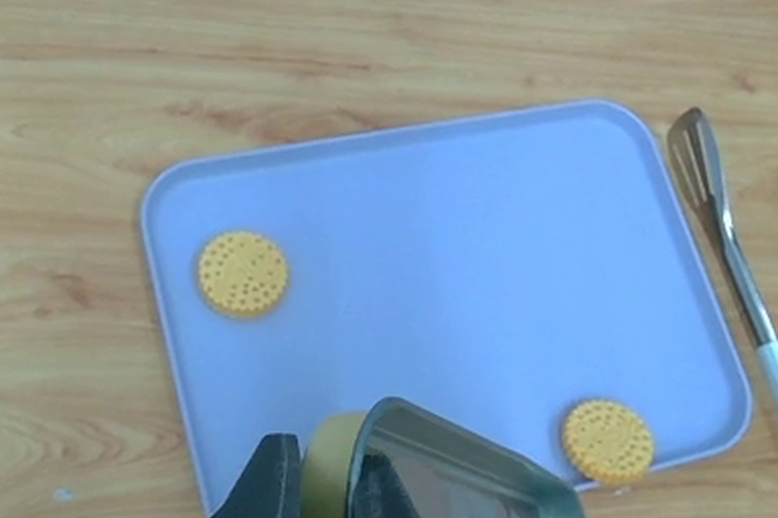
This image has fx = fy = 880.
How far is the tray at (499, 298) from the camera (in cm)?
50.7
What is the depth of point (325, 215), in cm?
48.6
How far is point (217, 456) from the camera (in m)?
0.439
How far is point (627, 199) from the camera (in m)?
0.521
